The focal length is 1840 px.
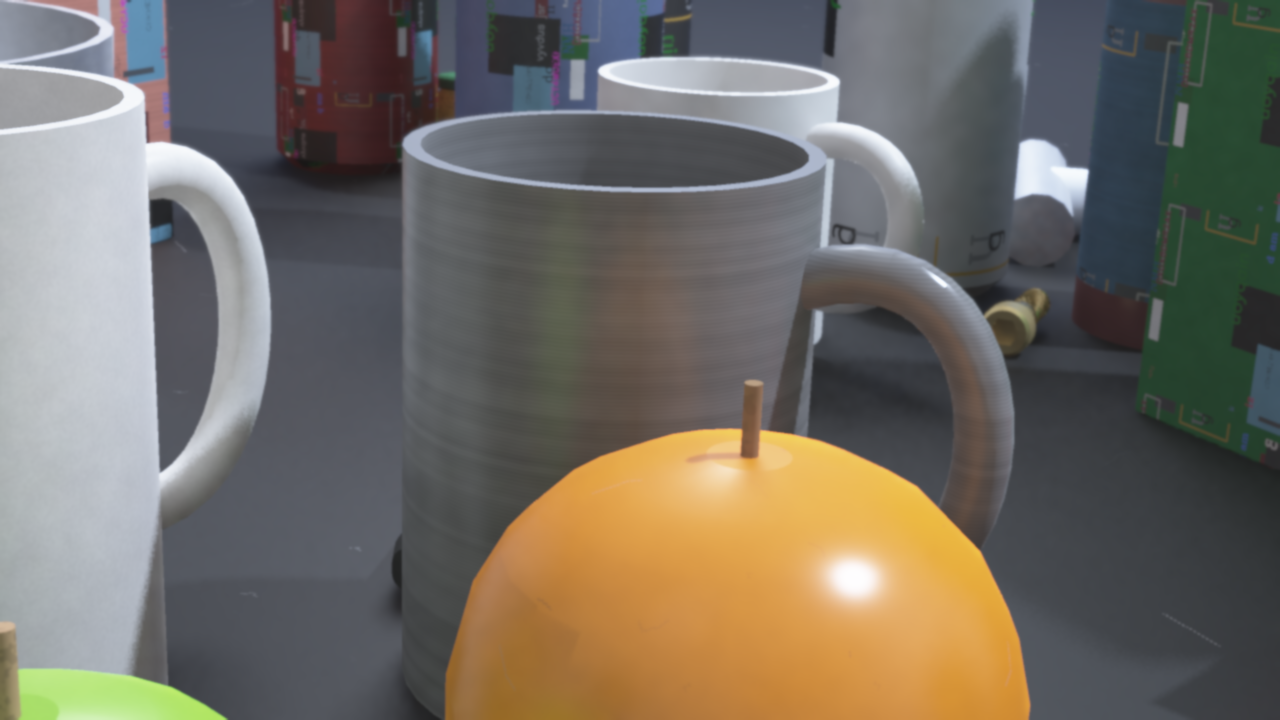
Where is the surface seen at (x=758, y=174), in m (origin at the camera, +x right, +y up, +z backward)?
(0.022, 0.034, -0.342)

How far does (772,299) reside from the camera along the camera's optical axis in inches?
11.87

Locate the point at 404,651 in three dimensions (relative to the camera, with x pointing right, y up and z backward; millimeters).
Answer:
(-43, -54, -338)

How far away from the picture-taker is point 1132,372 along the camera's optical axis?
0.540 metres

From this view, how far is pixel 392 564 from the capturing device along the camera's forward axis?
371mm

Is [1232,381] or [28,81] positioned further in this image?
[1232,381]

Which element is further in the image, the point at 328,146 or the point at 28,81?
the point at 328,146

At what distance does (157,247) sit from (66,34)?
0.149 metres

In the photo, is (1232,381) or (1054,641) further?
(1232,381)

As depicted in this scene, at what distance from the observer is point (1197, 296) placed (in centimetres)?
48.0

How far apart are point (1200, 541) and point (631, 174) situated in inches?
6.41

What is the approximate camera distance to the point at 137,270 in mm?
295

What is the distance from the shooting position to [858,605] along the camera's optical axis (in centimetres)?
22.4

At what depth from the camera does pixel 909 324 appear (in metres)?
0.580

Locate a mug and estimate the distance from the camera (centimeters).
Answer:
(104,368), 28.8 centimeters

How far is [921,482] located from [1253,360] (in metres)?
0.094

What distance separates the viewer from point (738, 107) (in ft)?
1.683

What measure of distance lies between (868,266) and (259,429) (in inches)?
8.31
